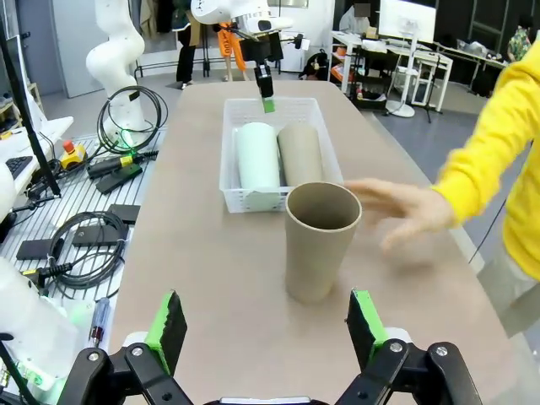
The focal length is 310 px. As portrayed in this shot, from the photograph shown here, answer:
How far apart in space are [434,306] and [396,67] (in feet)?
10.011

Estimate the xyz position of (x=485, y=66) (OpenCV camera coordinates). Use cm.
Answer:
(358.1, -246.0, 381.5)

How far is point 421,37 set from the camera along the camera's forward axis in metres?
2.617

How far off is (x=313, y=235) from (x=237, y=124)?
46.2cm

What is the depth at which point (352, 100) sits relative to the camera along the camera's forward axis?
117.91 inches

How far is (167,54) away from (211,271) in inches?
166.04

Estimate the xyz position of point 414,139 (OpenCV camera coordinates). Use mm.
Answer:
(1346, -691, 2621)

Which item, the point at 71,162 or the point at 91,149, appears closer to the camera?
the point at 71,162

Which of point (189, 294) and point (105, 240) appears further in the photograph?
point (105, 240)

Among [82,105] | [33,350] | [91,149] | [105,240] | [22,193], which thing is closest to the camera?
[33,350]

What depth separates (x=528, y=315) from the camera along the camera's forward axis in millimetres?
585

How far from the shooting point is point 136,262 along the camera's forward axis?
0.468 m

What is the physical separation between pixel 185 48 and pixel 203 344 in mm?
3616

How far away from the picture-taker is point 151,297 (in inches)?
16.66

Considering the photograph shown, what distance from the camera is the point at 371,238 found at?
1.707 ft

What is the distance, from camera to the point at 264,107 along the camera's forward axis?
0.668 m

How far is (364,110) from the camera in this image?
3.041m

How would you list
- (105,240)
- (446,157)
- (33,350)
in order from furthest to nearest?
(446,157)
(105,240)
(33,350)

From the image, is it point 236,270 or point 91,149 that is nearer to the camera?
point 236,270

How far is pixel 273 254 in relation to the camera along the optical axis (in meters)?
0.494

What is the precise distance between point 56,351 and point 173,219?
33.6 cm

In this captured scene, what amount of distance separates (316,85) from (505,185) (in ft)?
7.491

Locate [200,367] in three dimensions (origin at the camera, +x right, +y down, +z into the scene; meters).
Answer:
(-0.091, 0.196, 0.349)
